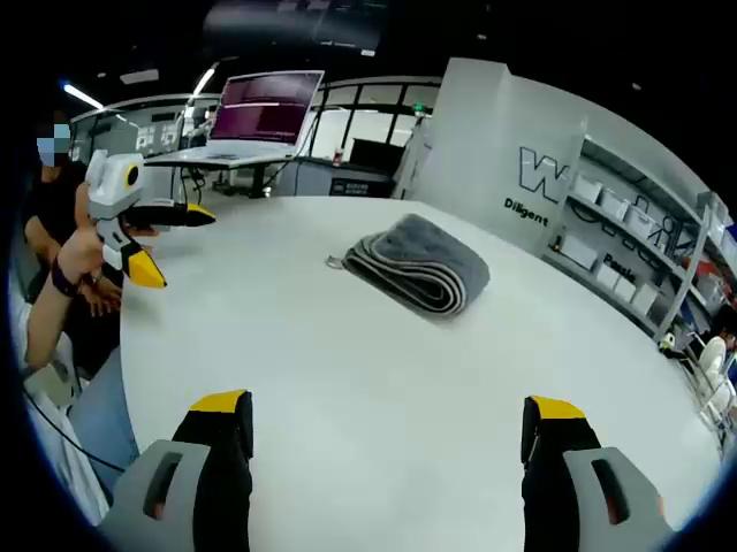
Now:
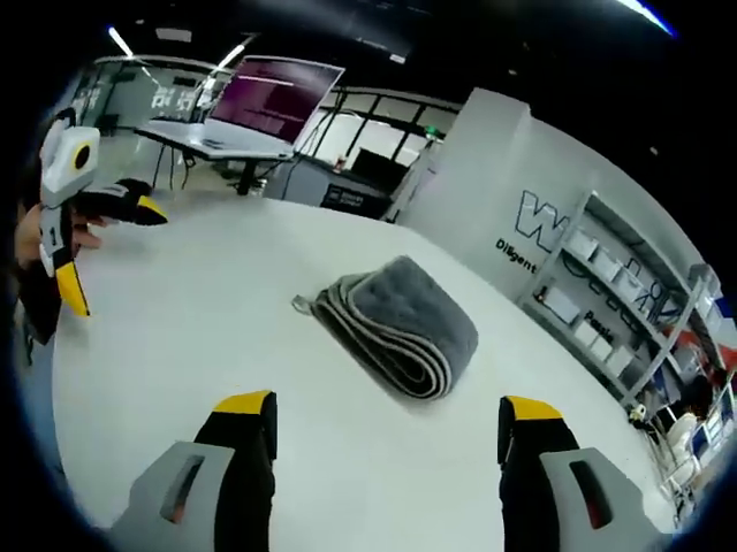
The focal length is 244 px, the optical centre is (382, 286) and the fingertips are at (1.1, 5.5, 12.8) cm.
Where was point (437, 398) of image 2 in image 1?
[457, 313]
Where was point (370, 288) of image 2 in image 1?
[387, 240]
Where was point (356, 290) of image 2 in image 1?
[376, 243]
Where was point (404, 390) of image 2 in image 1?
[427, 307]
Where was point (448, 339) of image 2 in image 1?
[459, 264]
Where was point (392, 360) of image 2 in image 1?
[413, 286]
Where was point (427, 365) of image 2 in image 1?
[444, 282]
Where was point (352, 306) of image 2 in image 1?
[375, 253]
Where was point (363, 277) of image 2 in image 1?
[380, 234]
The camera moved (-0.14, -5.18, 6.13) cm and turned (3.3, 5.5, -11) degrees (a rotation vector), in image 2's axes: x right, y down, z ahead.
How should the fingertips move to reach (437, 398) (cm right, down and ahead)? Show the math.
Same point in image 1: (457, 313)
Lens distortion: too large to triangulate
Estimated depth ≈ 22.4 cm
Right of the camera ≈ 5.5 cm
Down from the camera ≈ 11.3 cm
From the fingertips = (right, down, depth) - fingertips = (5.5, 11.3, 22.4) - (1.1, 5.5, 12.8) = (4.4, 5.8, 9.6) cm
Would the fingertips close on that exact spot? no
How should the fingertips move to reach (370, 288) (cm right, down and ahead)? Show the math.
Same point in image 1: (387, 240)
Lens distortion: small
With the camera's turn undone = (387, 240) rotated by (-3.3, -5.5, 11) degrees = (371, 254)
Disparity in y = 254 - 288 = -34 px
Pixels from centre = 254 - 286 = -32 px
Depth = (focal length · move down - pixels from centre · move ahead) / disparity = (244 · (-5.18) - (-32) · 6.13) / (-34) = (-1263.92 - (-196.16)) / (-34) = -1067.76 / (-34) = 31.4 cm
Right of the camera = (x - centre x) · depth / focal length = (370 - 382) · 31.4 / 244 = -1.5 cm
Down from the camera = (y - centre y) · depth / focal length = (288 - 286) · 31.4 / 244 = 0.3 cm
From the fingertips = (right, down, depth) - fingertips = (-1.5, 0.3, 31.4) - (1.1, 5.5, 12.8) = (-2.6, -5.2, 18.6) cm
Would the fingertips close on that exact spot? no
